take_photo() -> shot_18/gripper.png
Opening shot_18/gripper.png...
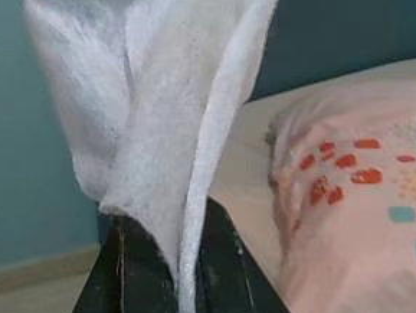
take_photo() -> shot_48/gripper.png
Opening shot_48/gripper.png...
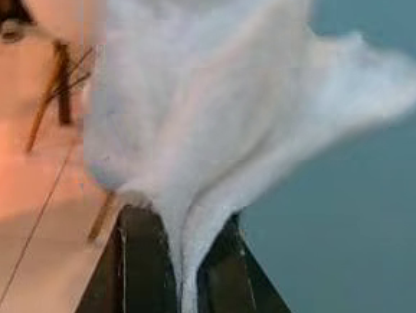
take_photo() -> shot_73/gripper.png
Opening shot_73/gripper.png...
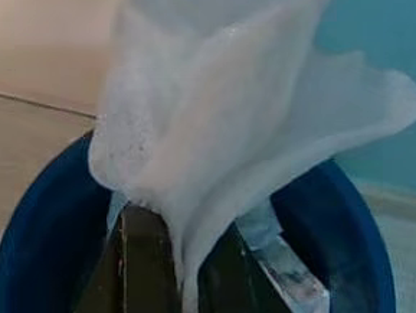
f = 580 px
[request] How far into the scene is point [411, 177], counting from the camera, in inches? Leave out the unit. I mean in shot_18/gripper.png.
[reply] 26.1
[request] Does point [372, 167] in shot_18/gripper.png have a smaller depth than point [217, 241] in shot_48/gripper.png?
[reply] nope
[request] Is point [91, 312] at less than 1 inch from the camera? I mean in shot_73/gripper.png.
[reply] nope
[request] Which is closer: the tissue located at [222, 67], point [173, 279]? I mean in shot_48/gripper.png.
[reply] point [173, 279]
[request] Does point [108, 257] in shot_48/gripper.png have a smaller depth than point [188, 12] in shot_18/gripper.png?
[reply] yep
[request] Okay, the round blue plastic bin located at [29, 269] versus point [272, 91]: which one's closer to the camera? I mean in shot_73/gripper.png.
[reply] point [272, 91]
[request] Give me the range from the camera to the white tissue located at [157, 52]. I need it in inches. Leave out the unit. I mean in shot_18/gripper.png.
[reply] 4.0
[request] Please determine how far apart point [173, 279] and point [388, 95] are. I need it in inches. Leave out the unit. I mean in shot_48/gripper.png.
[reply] 2.2
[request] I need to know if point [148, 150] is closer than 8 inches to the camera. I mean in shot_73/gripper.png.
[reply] yep
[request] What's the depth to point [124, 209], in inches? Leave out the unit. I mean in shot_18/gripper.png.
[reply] 3.2
